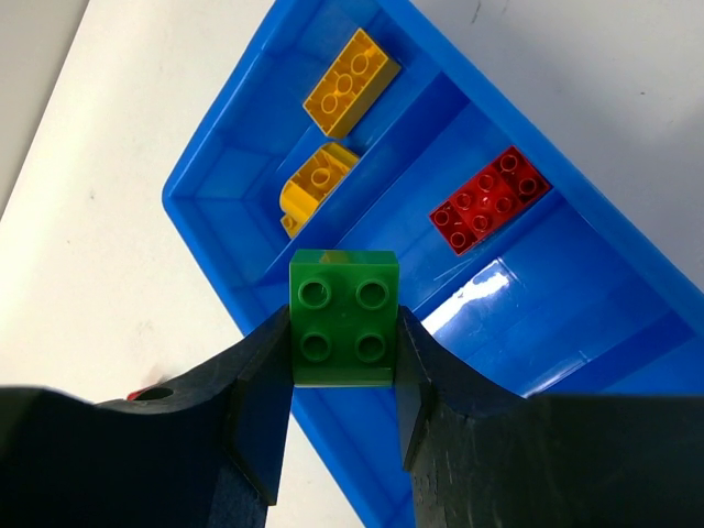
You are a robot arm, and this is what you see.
Which of the red lego at (509,184) or the green brick at (343,290) could a straight wire from the camera reach using the shorter length? Answer: the green brick
Suppose a robot must pull the blue tray at (565,303), not push it, so it ends up further off-centre in the image. Which side of the blue tray at (565,303) should the gripper hold, left or right? Answer: right
Panning a tight window horizontally from the green brick at (343,290) toward the red lego at (509,184): is that a pan to the right or left? Answer: right
If the red lego at (509,184) slid steadily rightward across the picture while the green brick at (343,290) stayed put, would their side-to-side gap shrink at first? Answer: no
If a robot cleared objects in order of distance from the camera, nearest first, would the red lego at (509,184) be cleared before the green brick at (343,290)? Answer: no
